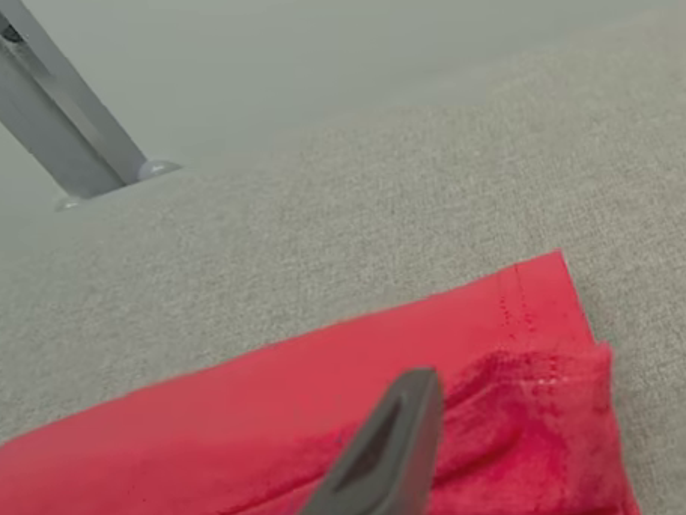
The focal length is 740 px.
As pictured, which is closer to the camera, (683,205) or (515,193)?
(683,205)

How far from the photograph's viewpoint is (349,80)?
2.091 feet

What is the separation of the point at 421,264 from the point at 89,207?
20.3cm

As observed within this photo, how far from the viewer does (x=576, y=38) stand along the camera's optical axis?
1.076ft

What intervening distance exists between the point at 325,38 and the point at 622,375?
0.493 meters

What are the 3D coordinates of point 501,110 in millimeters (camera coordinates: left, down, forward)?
(-62, -60, 301)

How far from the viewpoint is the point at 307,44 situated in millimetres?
622

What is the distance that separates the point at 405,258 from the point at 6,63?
19.64 inches

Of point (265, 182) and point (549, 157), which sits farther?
point (265, 182)

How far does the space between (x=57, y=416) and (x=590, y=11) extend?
1.595 feet

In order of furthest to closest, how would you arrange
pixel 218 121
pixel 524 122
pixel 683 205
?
pixel 218 121 → pixel 524 122 → pixel 683 205

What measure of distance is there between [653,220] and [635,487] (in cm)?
9.1

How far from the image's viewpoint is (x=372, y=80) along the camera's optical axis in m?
0.635

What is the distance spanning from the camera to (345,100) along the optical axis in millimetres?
646

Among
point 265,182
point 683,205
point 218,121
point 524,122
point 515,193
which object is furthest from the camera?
point 218,121

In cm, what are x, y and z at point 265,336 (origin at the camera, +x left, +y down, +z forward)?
(2.2, 2.4, 24.4)

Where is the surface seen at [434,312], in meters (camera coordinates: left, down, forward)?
(-0.022, 0.014, 0.192)

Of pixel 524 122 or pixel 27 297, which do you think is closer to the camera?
pixel 524 122

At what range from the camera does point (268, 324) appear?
24.9cm

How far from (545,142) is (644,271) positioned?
8.6 cm

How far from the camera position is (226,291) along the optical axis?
276 mm

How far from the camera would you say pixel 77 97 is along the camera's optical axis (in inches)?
26.31

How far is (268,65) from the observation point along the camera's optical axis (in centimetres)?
63.7
